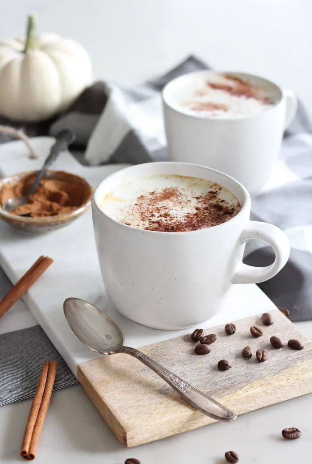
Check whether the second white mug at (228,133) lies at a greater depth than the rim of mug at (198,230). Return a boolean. True
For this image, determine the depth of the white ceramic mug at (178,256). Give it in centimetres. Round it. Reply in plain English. The estimated depth of the white ceramic mug at (178,256) from the camera is 52 centimetres.
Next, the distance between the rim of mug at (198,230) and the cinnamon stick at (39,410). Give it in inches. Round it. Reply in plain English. Measured point to point, the rim of mug at (198,230) and the cinnamon stick at (39,410) are 6 inches apart.
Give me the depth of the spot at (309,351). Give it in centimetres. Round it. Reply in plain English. The spot at (309,351) sits 54 centimetres from the camera.
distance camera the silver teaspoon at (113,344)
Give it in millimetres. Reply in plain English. From where the picture was taken, the silver teaspoon at (113,344) is about 541 millimetres away.
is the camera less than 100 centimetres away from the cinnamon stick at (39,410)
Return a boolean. True
